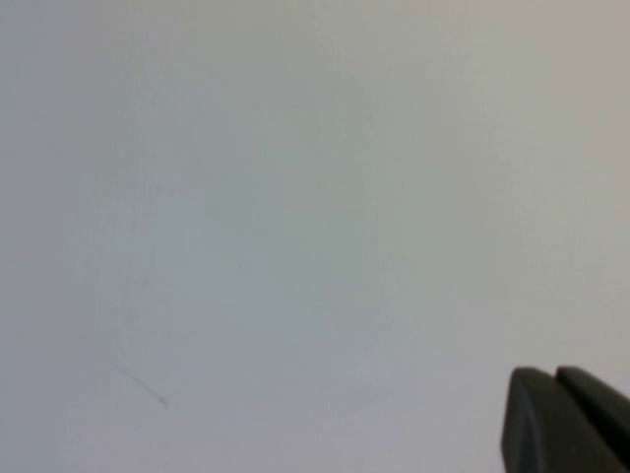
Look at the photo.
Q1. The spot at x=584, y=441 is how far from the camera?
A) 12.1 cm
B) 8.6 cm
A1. B

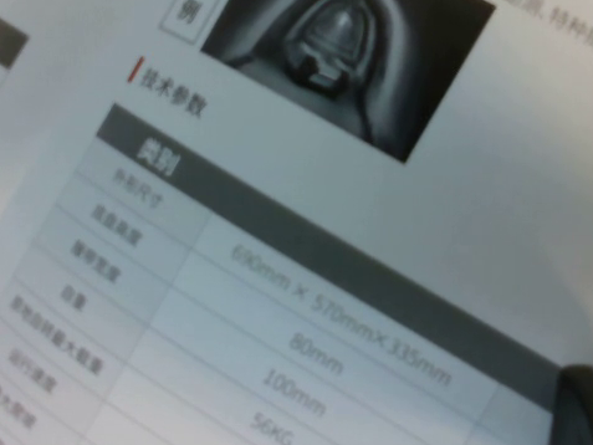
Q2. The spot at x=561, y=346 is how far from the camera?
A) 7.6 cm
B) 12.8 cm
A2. B

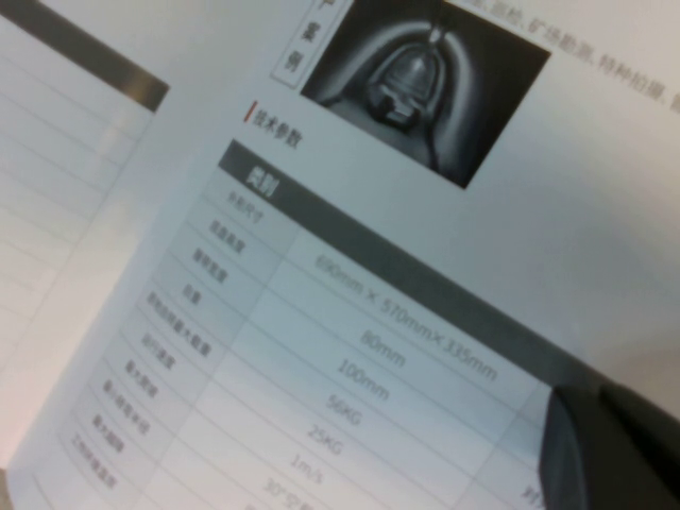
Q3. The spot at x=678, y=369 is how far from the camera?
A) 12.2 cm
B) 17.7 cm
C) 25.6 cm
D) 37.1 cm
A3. A

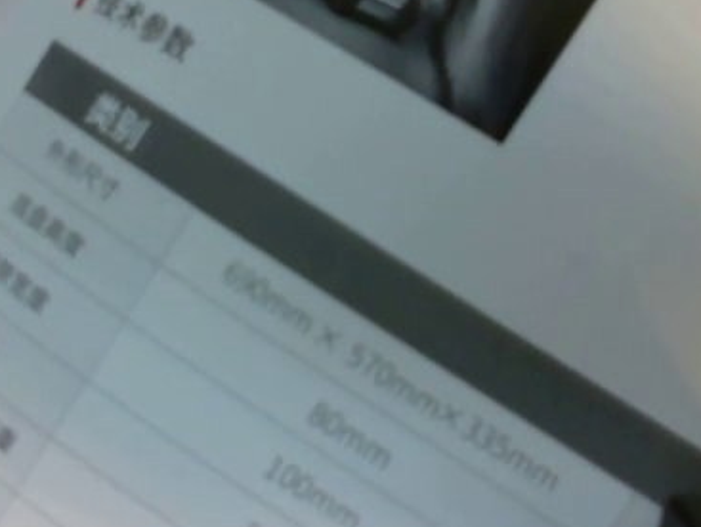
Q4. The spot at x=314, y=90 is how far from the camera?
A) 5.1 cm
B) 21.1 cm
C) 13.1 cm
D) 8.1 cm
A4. C

